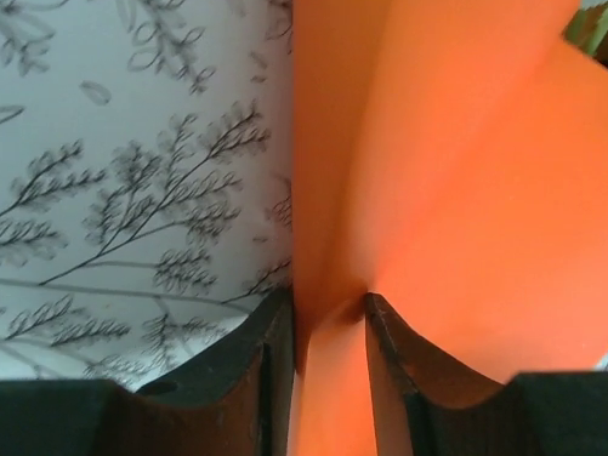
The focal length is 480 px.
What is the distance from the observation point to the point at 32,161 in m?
0.09

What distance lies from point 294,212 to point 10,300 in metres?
0.07

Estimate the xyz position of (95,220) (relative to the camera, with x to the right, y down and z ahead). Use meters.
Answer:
(-0.045, -0.002, 0.104)

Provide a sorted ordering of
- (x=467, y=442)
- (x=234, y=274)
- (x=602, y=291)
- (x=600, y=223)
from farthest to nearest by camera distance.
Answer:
(x=602, y=291)
(x=600, y=223)
(x=234, y=274)
(x=467, y=442)

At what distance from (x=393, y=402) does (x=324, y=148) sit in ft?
0.24

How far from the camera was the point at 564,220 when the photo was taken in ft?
0.65

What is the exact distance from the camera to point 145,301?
12.1cm

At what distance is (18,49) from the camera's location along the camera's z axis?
0.08 metres

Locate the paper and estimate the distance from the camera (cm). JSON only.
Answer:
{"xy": [488, 191], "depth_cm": 17.3}

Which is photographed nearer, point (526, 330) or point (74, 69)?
point (74, 69)

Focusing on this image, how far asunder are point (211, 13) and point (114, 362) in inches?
3.42

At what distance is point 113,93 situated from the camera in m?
0.10

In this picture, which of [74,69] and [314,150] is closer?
[74,69]

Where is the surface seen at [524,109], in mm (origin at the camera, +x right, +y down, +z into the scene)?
(78, -42, 164)

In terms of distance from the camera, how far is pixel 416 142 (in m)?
0.14

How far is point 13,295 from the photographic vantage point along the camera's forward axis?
10.0cm

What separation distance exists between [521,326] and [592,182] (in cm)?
7.4

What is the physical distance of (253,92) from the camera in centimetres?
11.6
